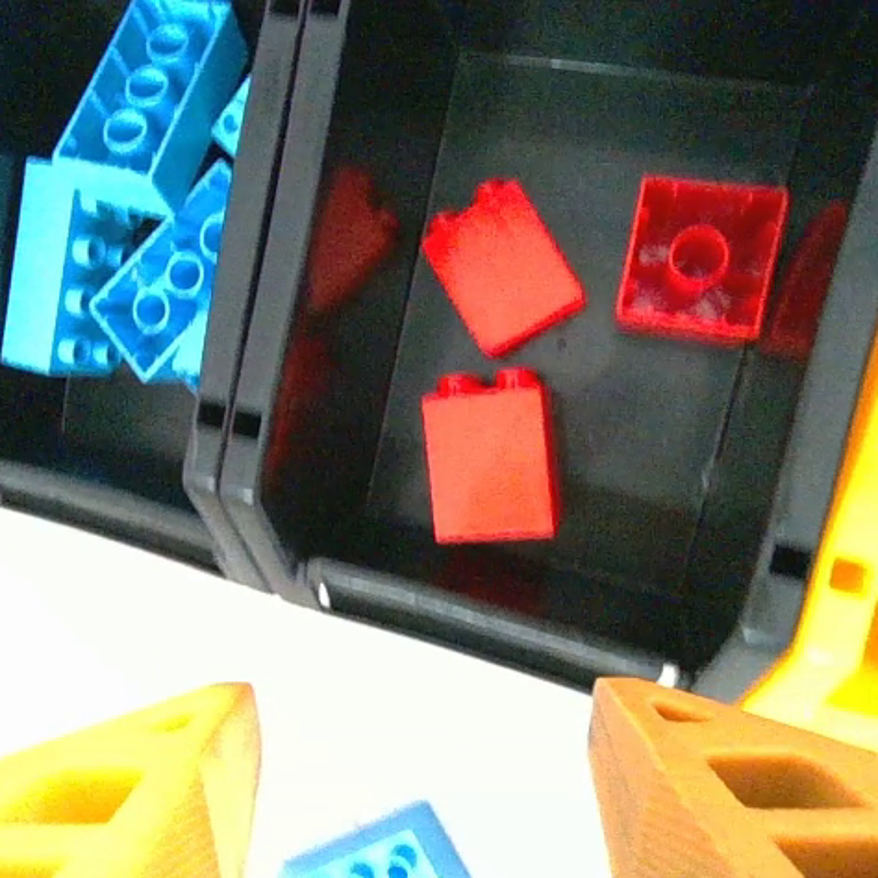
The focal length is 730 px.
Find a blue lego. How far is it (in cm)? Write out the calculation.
Location: (136, 137)
Opposite edges: (98, 67), (212, 124)
Size in the image = √((212 - 98)² + (124 - 67)²) = 127 px
Actual size ≈ 3.6 cm
Depth = focal length × actual size / size in the image = 730 × 3.6 / 127 = 20.7 cm
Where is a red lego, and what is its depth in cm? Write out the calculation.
Location: (495, 258)
Opposite edges: (466, 210), (540, 332)
Size in the image = √((540 - 466)² + (332 - 210)²) = 143 px
Actual size ≈ 4.0 cm
Depth = focal length × actual size / size in the image = 730 × 4.0 / 143 = 20.4 cm
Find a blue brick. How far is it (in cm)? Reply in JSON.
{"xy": [75, 241], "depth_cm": 22.4}
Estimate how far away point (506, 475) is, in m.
0.19
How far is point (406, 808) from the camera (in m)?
0.24
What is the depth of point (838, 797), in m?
0.07
